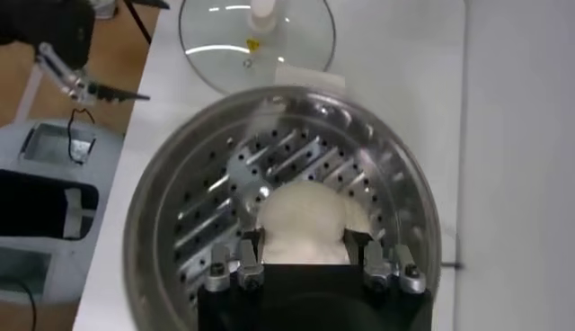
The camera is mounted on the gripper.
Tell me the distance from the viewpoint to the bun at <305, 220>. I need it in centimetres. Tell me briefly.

It's about 22.9 cm away.

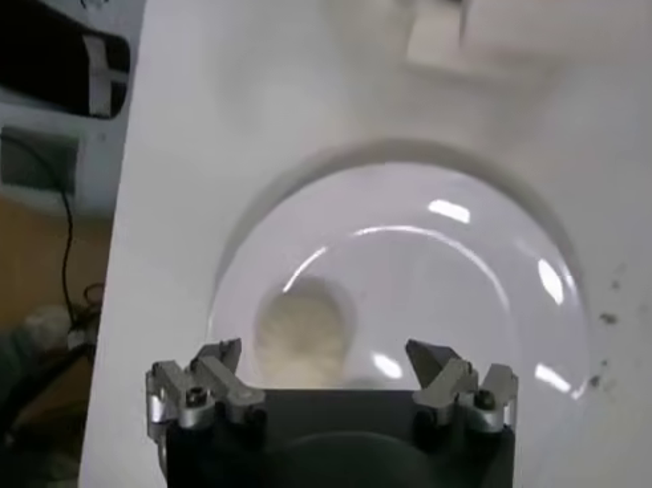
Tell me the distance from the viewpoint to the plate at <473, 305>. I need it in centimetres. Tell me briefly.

It's about 38.1 cm away.

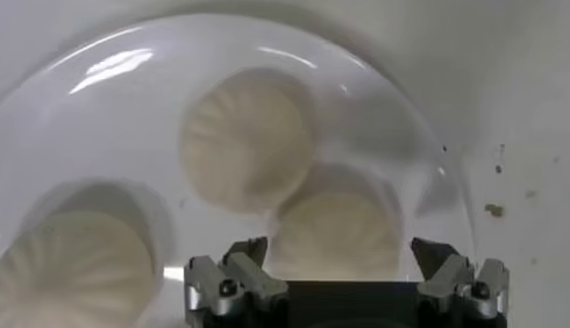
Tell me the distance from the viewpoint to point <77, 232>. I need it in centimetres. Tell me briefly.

It's about 23.4 cm away.

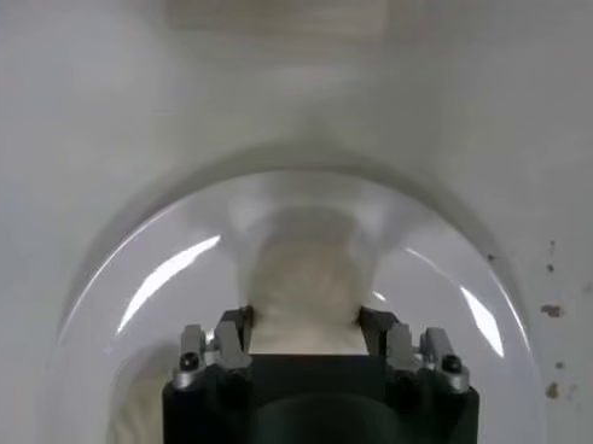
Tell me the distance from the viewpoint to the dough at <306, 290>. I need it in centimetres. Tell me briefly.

It's about 23.2 cm away.

